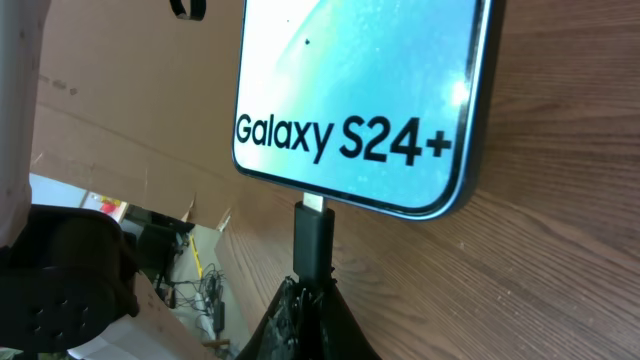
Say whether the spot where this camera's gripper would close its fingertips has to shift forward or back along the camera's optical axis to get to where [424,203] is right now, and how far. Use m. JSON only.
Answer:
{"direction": "back", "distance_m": 0.036}

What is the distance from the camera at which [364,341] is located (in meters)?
0.060

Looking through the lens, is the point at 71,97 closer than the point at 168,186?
Yes

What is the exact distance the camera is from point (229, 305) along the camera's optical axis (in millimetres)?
2201

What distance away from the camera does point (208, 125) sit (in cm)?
82.1

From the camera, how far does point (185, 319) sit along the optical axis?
8.800 ft

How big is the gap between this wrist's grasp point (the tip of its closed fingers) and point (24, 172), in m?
0.213

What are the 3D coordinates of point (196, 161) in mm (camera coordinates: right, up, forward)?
(-308, 44, 828)

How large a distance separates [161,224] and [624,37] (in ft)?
12.285

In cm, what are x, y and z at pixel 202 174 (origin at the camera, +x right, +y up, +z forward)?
(-29.9, 1.1, 84.7)

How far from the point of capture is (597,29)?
34.8 centimetres

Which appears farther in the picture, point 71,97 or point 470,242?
point 71,97

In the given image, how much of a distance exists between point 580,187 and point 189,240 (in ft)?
11.444

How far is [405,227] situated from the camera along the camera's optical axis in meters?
0.447

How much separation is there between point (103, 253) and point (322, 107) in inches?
9.30

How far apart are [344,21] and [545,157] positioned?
35.7 centimetres

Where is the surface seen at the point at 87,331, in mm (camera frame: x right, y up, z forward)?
(-165, -110, 230)

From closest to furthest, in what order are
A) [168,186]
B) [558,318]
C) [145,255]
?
[558,318]
[168,186]
[145,255]

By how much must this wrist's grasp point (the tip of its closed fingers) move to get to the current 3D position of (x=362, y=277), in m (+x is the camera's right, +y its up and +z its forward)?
(0.066, -0.110, 0.378)

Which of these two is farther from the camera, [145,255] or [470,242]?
[145,255]

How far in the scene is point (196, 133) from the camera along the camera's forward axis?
80.9 centimetres

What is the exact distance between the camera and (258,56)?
9.5 cm

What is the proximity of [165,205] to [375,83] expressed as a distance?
85.3 centimetres

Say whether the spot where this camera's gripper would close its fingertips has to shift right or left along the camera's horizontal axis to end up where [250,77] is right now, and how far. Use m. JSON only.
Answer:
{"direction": "left", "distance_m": 0.020}

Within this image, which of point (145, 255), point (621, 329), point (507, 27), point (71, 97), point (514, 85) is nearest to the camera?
point (621, 329)

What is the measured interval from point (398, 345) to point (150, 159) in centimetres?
67.1

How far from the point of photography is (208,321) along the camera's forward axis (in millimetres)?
2358
